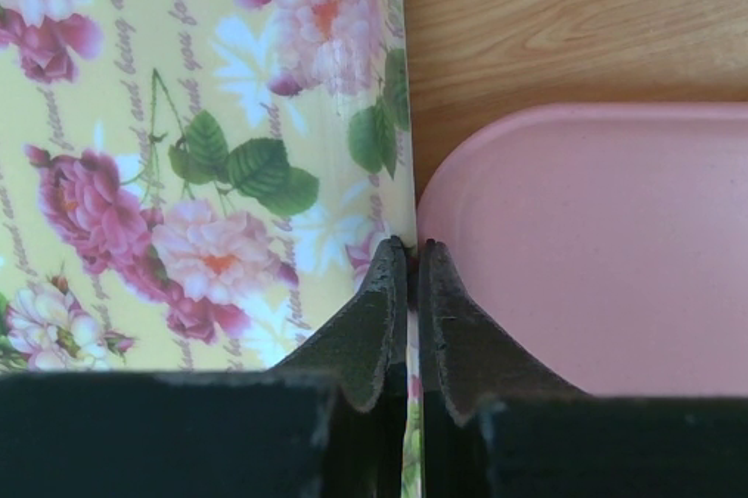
Q: Answer left or right: which side of the floral tray at <117, 202> is the hand on in the photo?
A: right
Q: To get to the floral tray at <117, 202> in this view, which way must the pink tray at <707, 248> slide, left or right?
A: left
Q: Would the fingertips undershoot the level of the floral tray at <117, 202> were the gripper moved 0.7 centimetres forward along its axis? (Y/N)
A: Y
